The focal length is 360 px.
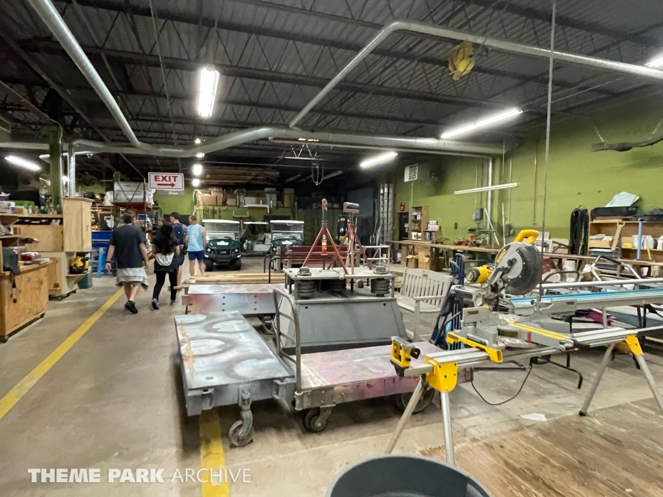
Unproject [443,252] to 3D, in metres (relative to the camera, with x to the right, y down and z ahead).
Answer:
(3.81, 0.14, 12.19)

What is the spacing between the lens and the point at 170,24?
5383 mm

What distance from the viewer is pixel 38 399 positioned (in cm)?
319

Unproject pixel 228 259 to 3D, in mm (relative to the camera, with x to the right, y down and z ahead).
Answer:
(-3437, 377, 11953)

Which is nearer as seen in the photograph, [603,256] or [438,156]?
[603,256]

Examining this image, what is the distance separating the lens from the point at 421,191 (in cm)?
1454

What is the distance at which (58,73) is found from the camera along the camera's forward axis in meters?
6.95

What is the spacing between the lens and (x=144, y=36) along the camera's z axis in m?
5.76

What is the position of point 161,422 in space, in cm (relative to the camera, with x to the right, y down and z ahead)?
(-135, 138, 286)

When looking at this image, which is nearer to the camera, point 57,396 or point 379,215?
point 57,396

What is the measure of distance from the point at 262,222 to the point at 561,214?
1191 centimetres

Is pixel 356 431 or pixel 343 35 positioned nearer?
pixel 356 431

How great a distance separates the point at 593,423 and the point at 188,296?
4703 mm

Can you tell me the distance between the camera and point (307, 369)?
9.74ft

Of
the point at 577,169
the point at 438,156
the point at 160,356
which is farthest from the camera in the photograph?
the point at 438,156

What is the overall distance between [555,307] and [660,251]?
577cm

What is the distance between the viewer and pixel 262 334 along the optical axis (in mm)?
5336

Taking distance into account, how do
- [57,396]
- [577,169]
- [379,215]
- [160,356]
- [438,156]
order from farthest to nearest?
[379,215] > [438,156] > [577,169] > [160,356] > [57,396]

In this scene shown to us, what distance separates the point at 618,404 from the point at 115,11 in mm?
7615

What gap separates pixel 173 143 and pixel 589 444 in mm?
13977

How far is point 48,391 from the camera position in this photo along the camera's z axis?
334cm

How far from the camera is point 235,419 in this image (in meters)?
3.00

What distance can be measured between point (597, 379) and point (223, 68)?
6786mm
